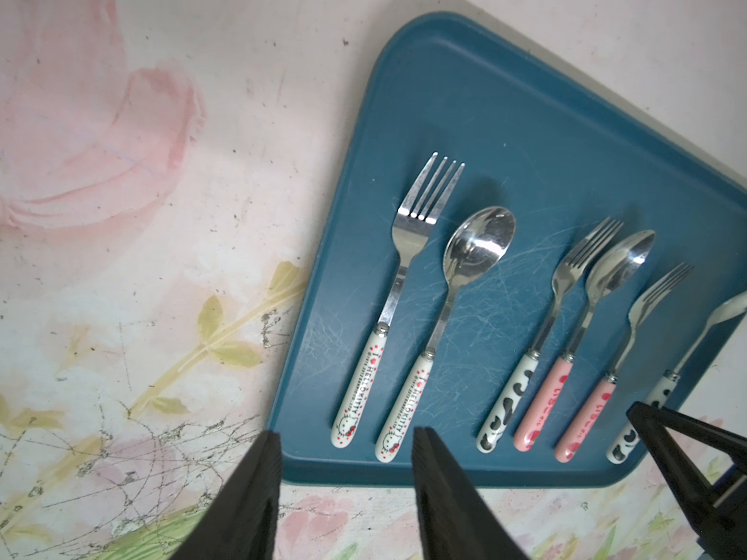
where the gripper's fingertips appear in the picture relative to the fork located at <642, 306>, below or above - below
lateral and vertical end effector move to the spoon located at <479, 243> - right: 72 mm / up: 18 mm
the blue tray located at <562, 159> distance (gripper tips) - 193 mm
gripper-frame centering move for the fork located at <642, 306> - right: 230 mm / down: 52 mm
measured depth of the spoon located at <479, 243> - 178 mm
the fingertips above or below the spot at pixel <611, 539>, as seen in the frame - above
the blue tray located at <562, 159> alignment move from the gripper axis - right: 127 mm / up: 55 mm
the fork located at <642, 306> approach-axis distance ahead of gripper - 149 mm
